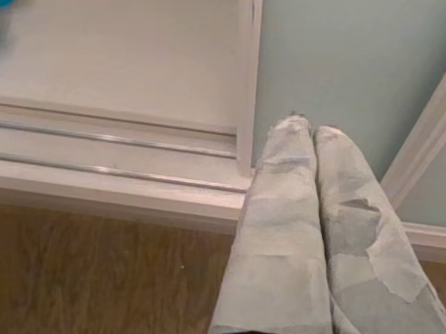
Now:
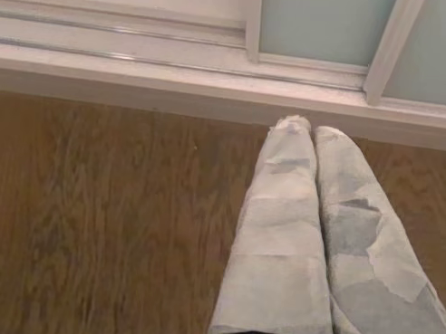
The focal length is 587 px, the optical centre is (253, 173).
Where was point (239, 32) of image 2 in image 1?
[229, 137]
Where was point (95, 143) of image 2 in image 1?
[73, 261]
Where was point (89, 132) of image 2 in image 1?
[66, 248]
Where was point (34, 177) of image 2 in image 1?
[5, 302]
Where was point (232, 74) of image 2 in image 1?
[222, 190]
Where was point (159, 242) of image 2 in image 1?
out of view
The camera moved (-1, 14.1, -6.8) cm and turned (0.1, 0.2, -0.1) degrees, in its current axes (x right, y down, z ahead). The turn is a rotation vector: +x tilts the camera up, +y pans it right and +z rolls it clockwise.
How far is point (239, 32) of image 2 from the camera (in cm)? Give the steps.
Match in image 1: (229, 137)
Lens distortion: small
Without the rotation = (229, 137) rotated by (-0.1, -0.2, 0.1) degrees = (227, 138)
Disparity in y = 138 - 32 = 106 px
Pixels from centre = 138 - 173 = -35 px
Depth = (focal length * move down - pixels from centre * move ahead) / disparity = (587 * 14.1 - (-35) * (-6.8)) / 106 = (8276.7 - 238) / 106 = 8038.7 / 106 = 75.8 cm
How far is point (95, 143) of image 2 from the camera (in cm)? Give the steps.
Match in image 1: (73, 261)
Lens distortion: small
Without the rotation = (73, 261) rotated by (-0.1, -0.2, 0.1) degrees = (71, 262)
Disparity in y = 262 - 143 = 119 px
Pixels from centre = 262 - 173 = 89 px
Depth = (focal length * move down - pixels from centre * move ahead) / disparity = (587 * 14.1 - 89 * (-6.8)) / 119 = (8276.7 - (-605.2)) / 119 = 8881.9 / 119 = 74.6 cm
